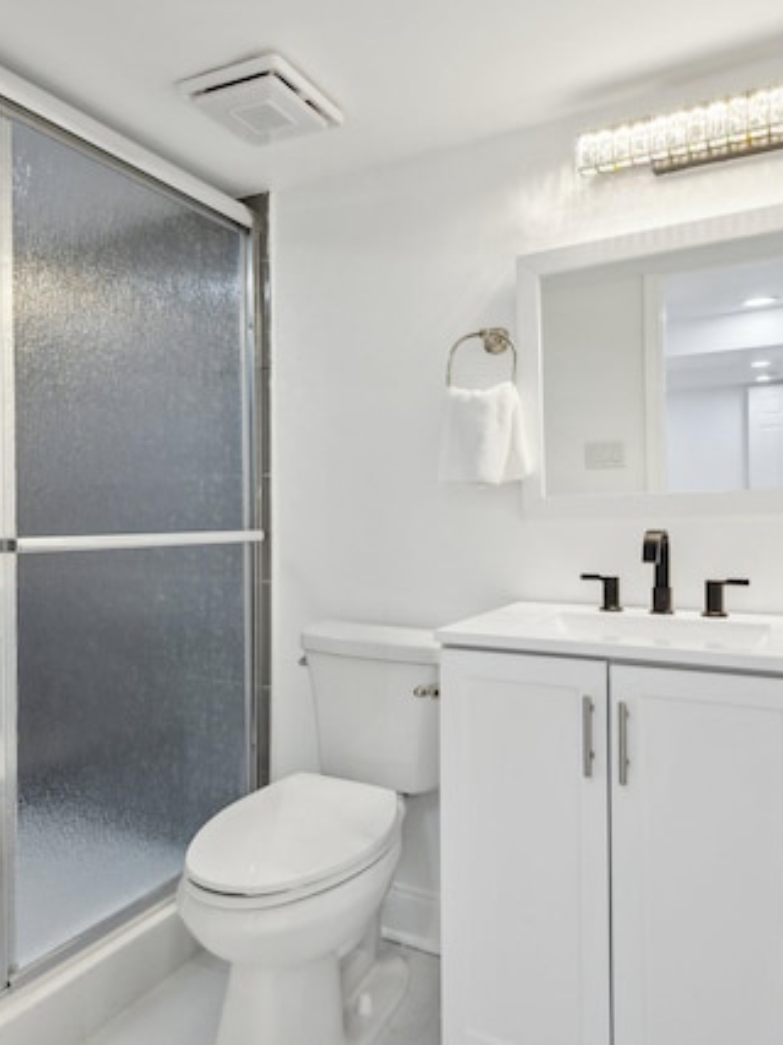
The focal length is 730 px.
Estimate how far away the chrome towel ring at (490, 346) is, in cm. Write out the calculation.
Opposite edges: (445, 361), (517, 361)
Actual span ≈ 18.9 cm
Apparent span = 517 − 445 = 72 px
Distance from the camera = focal length × actual span / apparent span = 730 × 18.9 / 72 = 191.6 cm
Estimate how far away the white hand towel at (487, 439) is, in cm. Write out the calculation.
Opposite edges: (499, 383), (499, 485)
Actual span ≈ 26.0 cm
Apparent span = 485 − 383 = 102 px
Distance from the camera = focal length × actual span / apparent span = 730 × 26.0 / 102 = 186.1 cm
